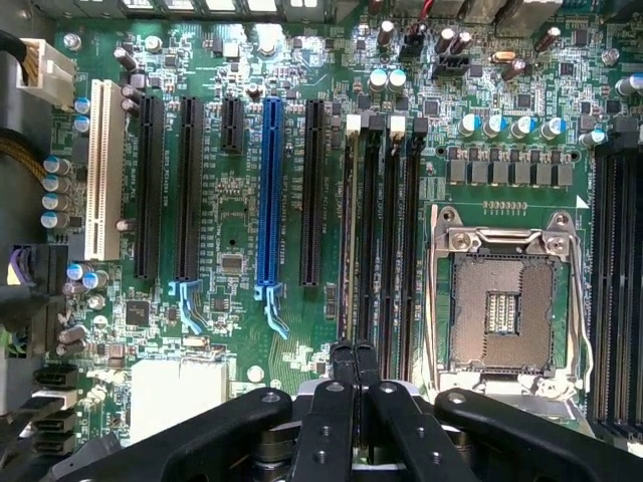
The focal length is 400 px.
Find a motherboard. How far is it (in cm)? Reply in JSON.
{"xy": [275, 191], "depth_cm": 19.3}
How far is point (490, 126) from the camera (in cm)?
18.8
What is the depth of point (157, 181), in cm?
19.6
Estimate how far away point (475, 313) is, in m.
0.194
